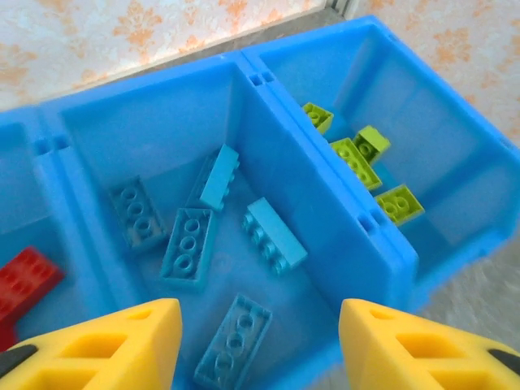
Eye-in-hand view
**Which appears later when sweeping across the photo from left to right, the light blue brick seen at [223, 367] or the red lego seen at [29, 275]?
(A) the red lego
(B) the light blue brick**
(B) the light blue brick

**In the camera image, which way does the gripper travel when it goes straight from the red lego seen at [29, 275] over to the light blue brick seen at [223, 367]: right or left?
(A) right
(B) left**
(A) right

**If y coordinates were measured upward from the bottom edge of the photo, which of the light blue brick seen at [223, 367] or the red lego seen at [29, 275] would have the larger y?
(A) the light blue brick
(B) the red lego**
(B) the red lego

